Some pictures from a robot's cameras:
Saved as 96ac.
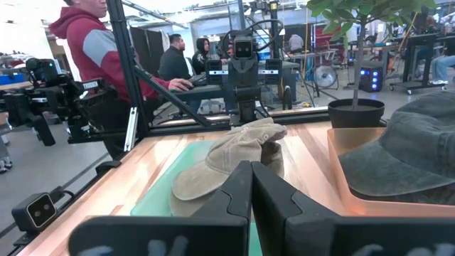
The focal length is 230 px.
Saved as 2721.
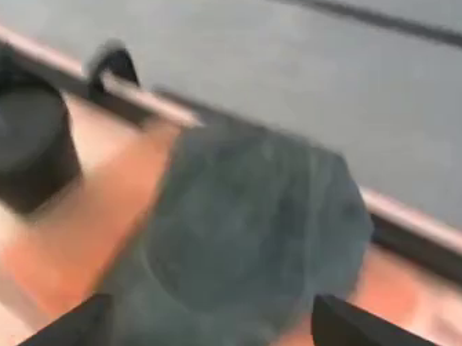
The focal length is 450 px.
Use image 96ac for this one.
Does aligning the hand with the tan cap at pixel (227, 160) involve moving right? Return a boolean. false
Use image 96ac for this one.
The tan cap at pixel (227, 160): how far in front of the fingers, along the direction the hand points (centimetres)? 18.7 centimetres
